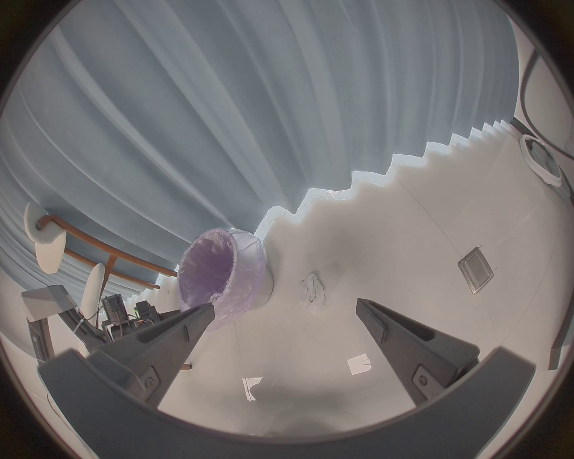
Q: From pixel <268, 246>, how far is pixel <301, 139>? (in inches)
A: distance from pixel <268, 246> to pixel <301, 139> is roughly 16.3 inches
Q: What's the depth to pixel <221, 259>? (in inches)
A: Pixel <221, 259> is at a depth of 18.4 inches.
Q: Which one is more distant from the lens: pixel <301, 139> or pixel <268, 246>?
A: Between pixel <301, 139> and pixel <268, 246>, the more distant from the lens is pixel <268, 246>.
Q: What is the Euclidean distance between pixel <221, 259> and pixel <245, 228>? (in inches)
A: Straight-line distance, pixel <221, 259> to pixel <245, 228>: 6.8 inches.
